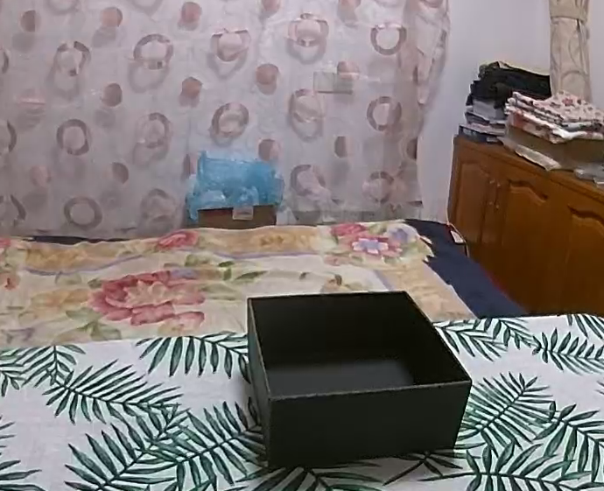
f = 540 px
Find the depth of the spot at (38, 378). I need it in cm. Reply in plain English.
The camera is 39 cm from the spot at (38, 378).

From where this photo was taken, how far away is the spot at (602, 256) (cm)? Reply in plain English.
150 cm, roughly.

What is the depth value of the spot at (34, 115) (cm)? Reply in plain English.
Depth: 194 cm.

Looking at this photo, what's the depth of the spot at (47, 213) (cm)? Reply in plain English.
208 cm.

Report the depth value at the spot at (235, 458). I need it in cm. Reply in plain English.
I'd estimate 32 cm.

